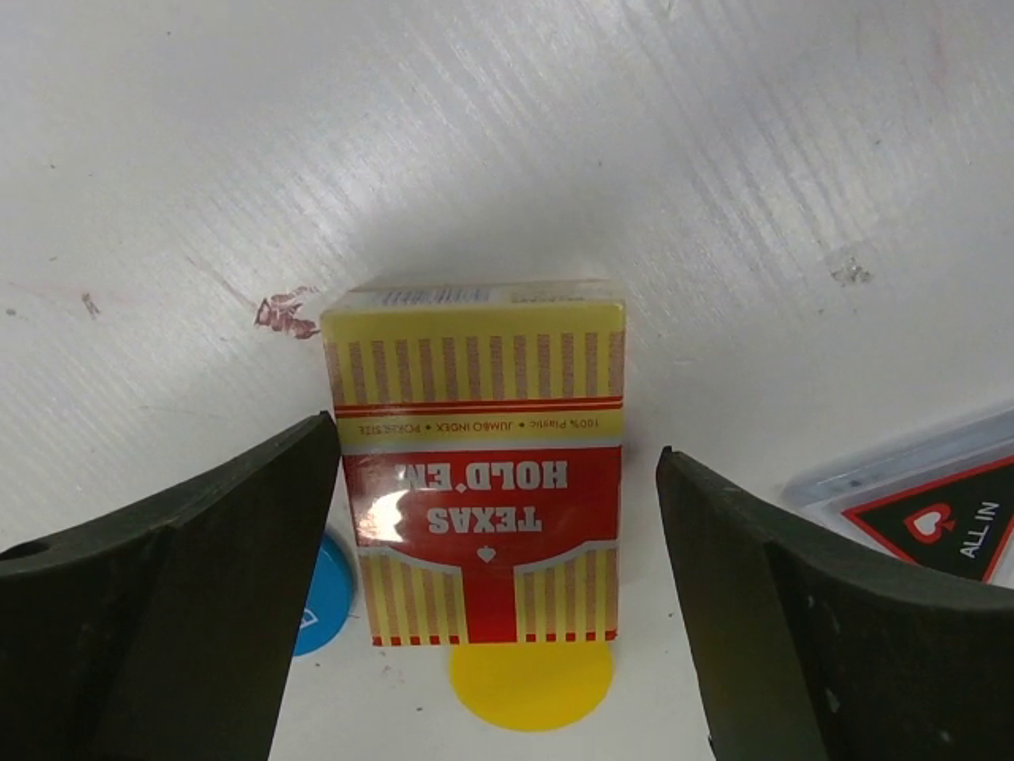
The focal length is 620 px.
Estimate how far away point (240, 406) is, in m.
0.163
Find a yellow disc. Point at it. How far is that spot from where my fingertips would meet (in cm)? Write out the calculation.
Where the fingertips would meet: at (484, 466), depth ≈ 14.9 cm
Yellow disc: at (536, 685), depth ≈ 19.1 cm
Forward = object depth − fingertip depth = 19.1 − 14.9 = 4.2 cm
Right of the fingertips ≈ 1.4 cm
Down from the fingertips ≈ 7.3 cm
Total distance = √(forward² + right² + down²) = √(4.2² + 1.4² + 7.3²) = 8.5 cm
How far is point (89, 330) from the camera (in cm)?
15.6
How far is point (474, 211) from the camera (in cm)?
14.4
